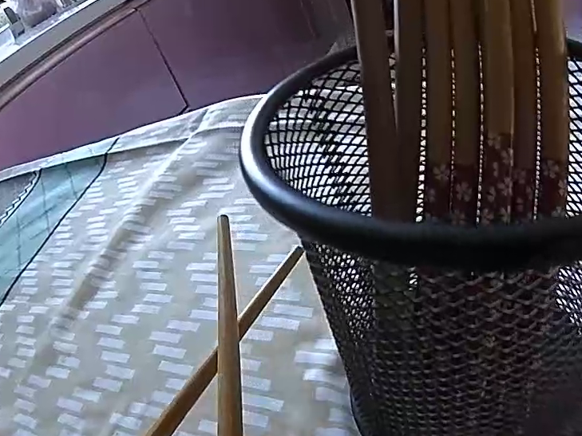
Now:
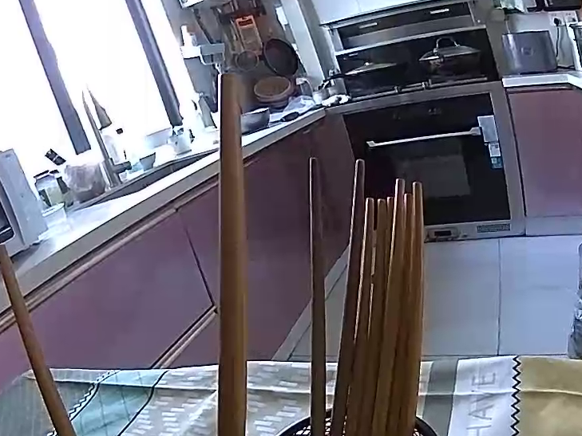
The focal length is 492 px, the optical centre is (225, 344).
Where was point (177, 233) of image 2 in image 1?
[139, 32]
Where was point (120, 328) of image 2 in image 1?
[84, 137]
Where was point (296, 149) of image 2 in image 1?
out of view
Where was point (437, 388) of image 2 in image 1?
hidden
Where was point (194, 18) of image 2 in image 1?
out of view
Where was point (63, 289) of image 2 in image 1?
[11, 102]
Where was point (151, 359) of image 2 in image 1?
hidden
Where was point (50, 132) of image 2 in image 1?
out of view
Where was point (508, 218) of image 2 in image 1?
hidden
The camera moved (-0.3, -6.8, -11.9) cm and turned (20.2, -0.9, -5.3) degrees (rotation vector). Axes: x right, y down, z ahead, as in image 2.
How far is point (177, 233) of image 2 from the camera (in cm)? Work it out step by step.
Match in image 1: (139, 32)
Lens distortion: too large to triangulate
Depth: about 128.3 cm
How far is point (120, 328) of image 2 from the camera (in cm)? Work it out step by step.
Match in image 1: (84, 137)
Lens distortion: too large to triangulate
Depth: about 110.3 cm
